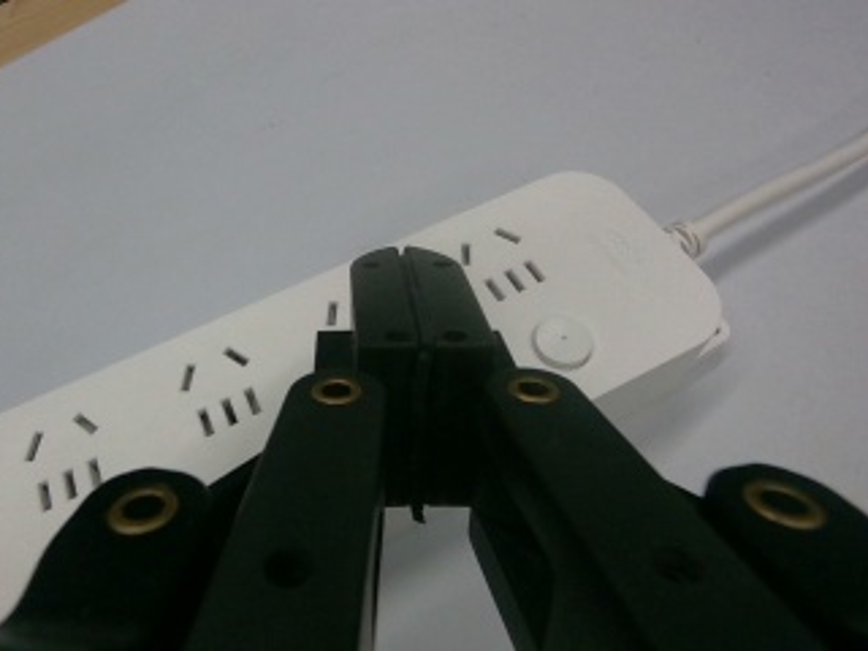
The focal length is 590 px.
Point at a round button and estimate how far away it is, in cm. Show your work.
Pixel: (562, 337)
Opposite edges: (533, 341), (592, 341)
Span in the image = 592 − 533 = 59 px
Actual span ≈ 1.5 cm
Distance = focal length × actual span ÷ span in the image = 590 × 1.5 ÷ 59 = 15.0 cm
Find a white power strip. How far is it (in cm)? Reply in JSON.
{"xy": [598, 297], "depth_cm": 15.9}
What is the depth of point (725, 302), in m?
0.189
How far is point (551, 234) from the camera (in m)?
0.171
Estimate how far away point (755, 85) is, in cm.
23.9
